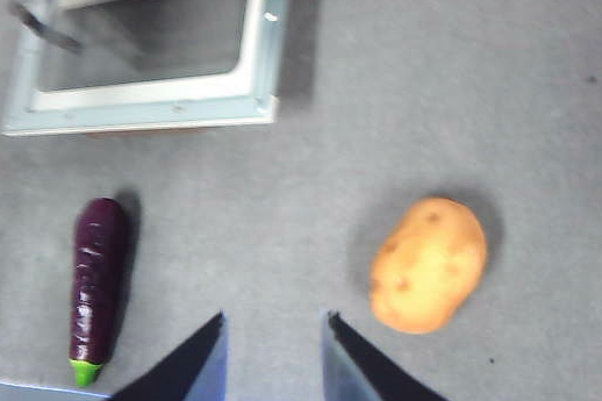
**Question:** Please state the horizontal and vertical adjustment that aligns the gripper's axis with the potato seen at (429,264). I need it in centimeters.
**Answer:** 9.3 centimeters right, 6.9 centimeters down

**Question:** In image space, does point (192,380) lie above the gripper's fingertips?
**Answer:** no

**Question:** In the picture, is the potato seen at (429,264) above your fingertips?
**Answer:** yes

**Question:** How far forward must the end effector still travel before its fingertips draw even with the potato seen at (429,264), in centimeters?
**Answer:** 18.0 centimeters

